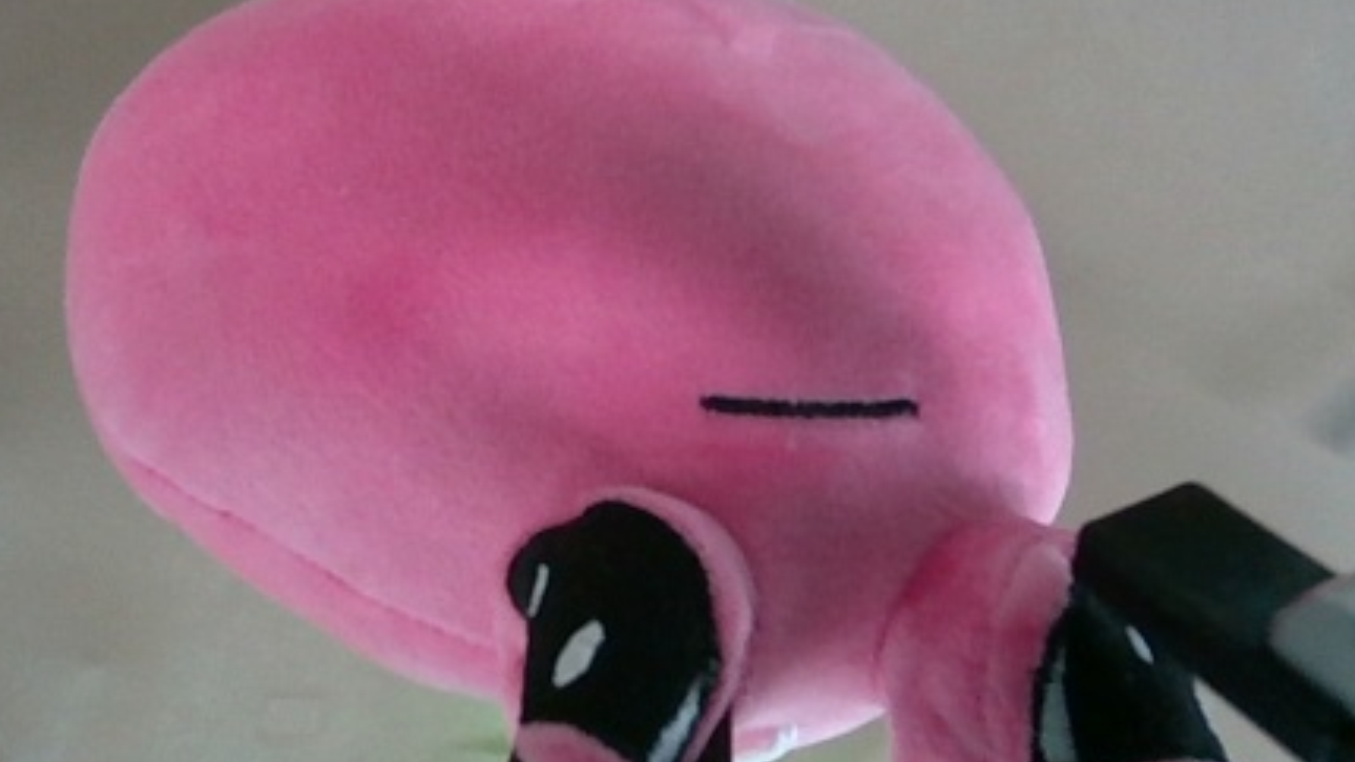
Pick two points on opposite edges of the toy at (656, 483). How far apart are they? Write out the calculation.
True span ≈ 11.9 cm
Opposite edges: (305, 613), (1056, 335)
Apparent span = √((1056 - 305)² + (613 - 335)²) = 801 px
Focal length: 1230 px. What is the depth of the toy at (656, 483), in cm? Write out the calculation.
Depth = focal length × true span / apparent span = 1230 × 11.9 / 801 = 18.3 cm
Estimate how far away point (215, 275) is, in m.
0.171
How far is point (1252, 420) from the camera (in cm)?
72.8
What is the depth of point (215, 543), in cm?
17.4
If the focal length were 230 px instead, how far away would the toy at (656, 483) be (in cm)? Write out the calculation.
Depth = focal length × true span / apparent span = 230 × 11.9 / 801 = 3.4 cm
